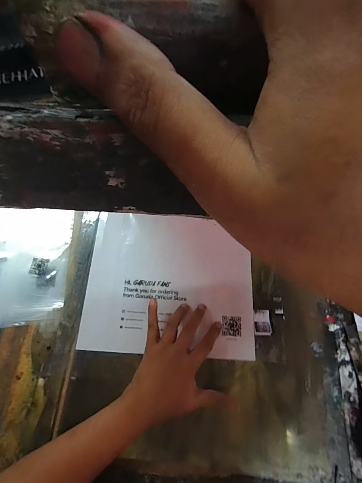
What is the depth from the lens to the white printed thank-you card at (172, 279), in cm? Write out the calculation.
Edge pixels: (85, 291), (252, 292)
Real span across the line of sight ≈ 30.5 cm
Apparent span = sqrt((252 - 85)^2 + (292 - 291)^2) = 167 px
Focal length ≈ 240 px
Distance = focal length * real span / apparent span = 240 * 30.5 / 167 = 43.8 cm
